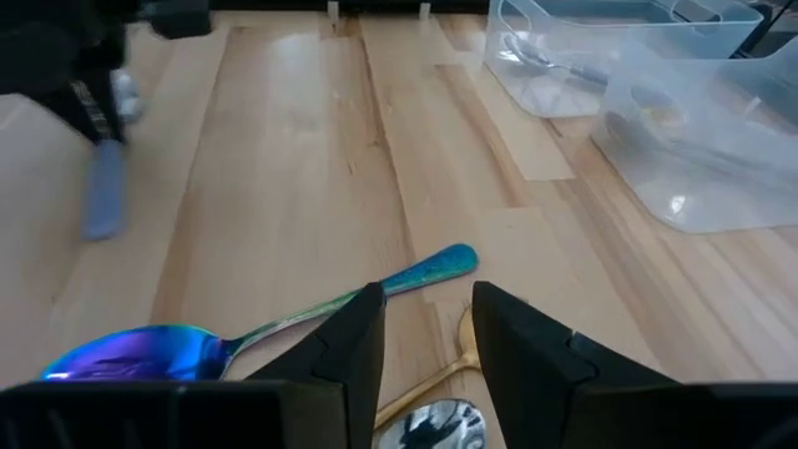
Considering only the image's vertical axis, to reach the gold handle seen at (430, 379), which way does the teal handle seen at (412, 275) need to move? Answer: Down
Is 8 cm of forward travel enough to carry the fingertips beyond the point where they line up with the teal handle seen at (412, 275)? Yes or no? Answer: No
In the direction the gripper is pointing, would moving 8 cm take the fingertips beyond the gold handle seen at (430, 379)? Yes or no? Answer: Yes
